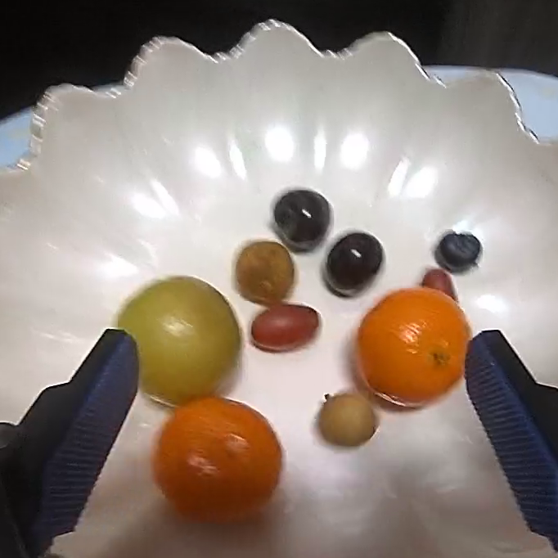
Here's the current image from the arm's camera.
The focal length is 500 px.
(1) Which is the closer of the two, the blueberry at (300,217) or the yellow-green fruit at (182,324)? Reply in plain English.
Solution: That's the yellow-green fruit.
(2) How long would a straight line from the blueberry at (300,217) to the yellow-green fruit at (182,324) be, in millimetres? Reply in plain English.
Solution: Roughly 84mm.
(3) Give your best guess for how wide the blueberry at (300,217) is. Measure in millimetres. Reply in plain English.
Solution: It measures about 27mm.
